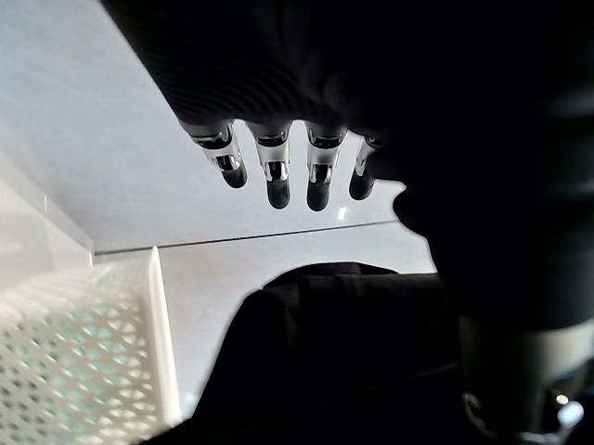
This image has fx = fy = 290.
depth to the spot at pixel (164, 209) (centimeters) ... 65.2
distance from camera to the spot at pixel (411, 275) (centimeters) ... 8.0
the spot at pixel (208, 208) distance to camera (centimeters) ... 69.3
